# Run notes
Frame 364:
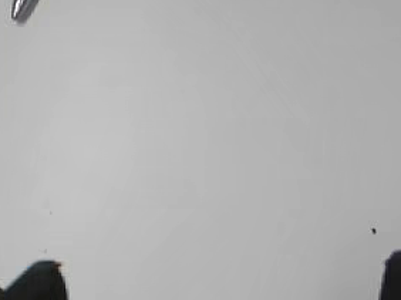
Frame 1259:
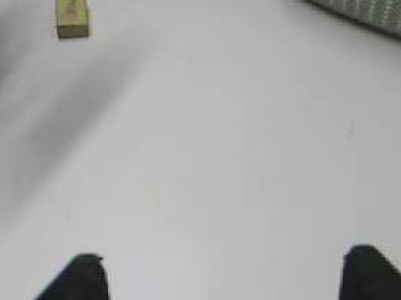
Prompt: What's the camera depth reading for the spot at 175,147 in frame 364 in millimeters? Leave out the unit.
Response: 380

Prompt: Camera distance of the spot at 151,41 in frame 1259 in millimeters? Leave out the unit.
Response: 488

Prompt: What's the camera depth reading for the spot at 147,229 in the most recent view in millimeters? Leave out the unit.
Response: 390

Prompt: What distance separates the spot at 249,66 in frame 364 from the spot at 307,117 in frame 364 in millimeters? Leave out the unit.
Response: 44

